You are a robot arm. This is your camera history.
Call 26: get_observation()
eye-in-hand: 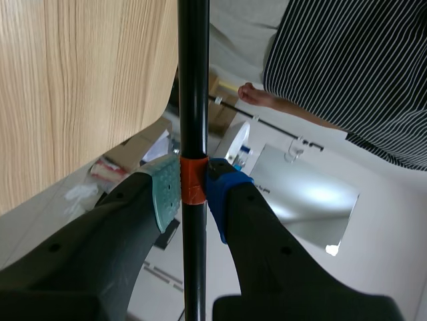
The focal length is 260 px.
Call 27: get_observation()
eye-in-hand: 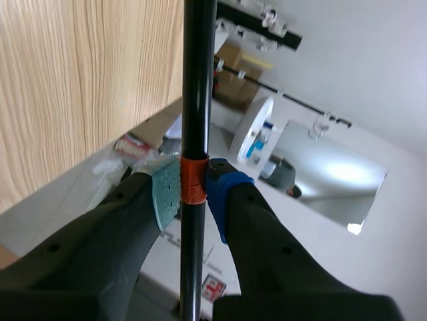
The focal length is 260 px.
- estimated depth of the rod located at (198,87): 102 millimetres.
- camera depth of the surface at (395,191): 2108 millimetres.
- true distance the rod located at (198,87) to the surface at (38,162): 207 millimetres.
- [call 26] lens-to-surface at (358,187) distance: 2242 millimetres.
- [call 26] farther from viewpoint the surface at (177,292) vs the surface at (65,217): The surface at (177,292).
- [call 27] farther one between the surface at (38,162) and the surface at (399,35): The surface at (399,35).
